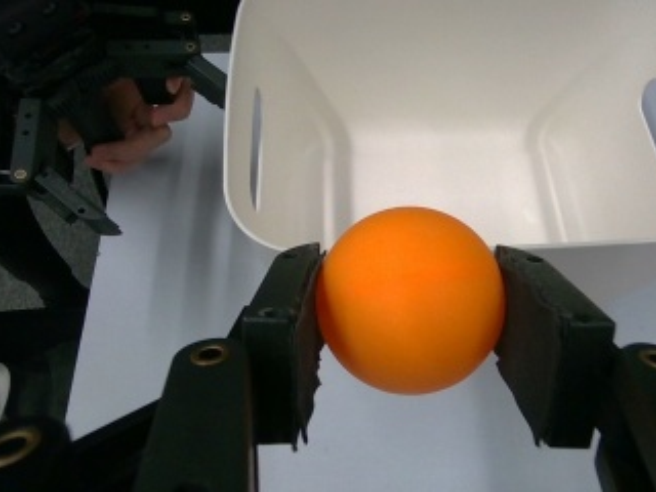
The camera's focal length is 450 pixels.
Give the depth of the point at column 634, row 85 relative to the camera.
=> 293 millimeters
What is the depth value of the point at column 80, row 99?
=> 265 millimeters
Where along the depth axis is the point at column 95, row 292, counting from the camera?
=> 344 millimeters
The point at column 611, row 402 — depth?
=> 65 millimeters
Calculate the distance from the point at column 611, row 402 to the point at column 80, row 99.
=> 292 millimeters
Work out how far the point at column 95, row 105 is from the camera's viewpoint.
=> 290 millimeters
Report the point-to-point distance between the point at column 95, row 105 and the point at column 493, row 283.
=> 287 millimeters
